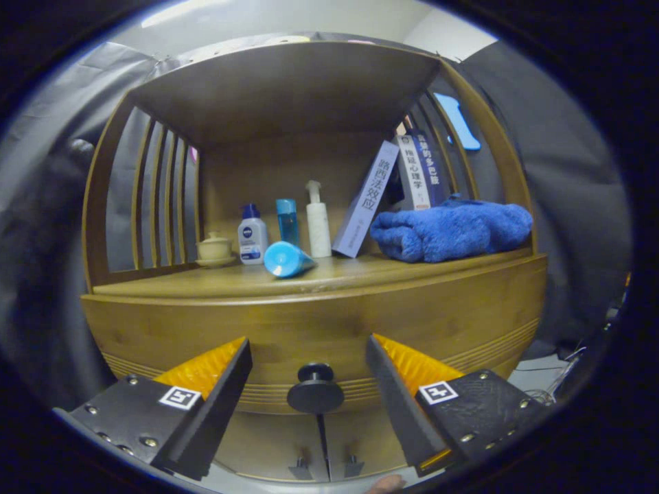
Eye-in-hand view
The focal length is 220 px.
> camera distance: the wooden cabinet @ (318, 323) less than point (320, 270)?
yep
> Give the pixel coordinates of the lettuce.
This photo doesn't show any lettuce.
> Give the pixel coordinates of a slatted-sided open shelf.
(283, 90)
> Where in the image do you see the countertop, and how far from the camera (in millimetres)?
(338, 275), 181 millimetres
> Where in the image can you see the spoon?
This photo doesn't show any spoon.
